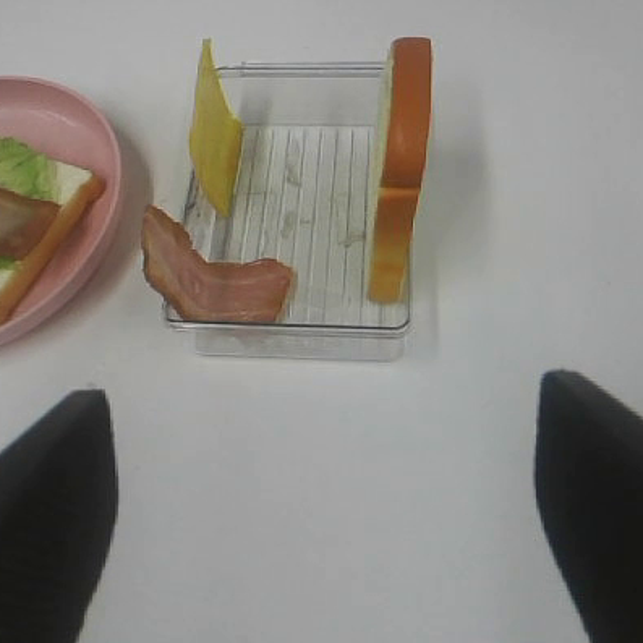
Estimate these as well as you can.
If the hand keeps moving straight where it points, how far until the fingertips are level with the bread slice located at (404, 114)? 27.7 cm.
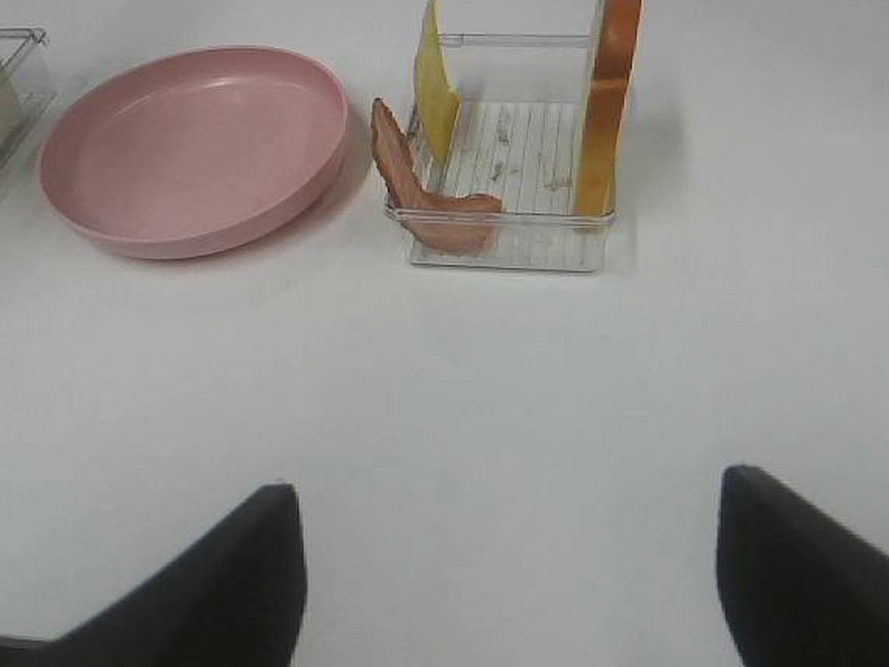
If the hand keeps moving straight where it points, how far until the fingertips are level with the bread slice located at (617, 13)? 34.4 cm.
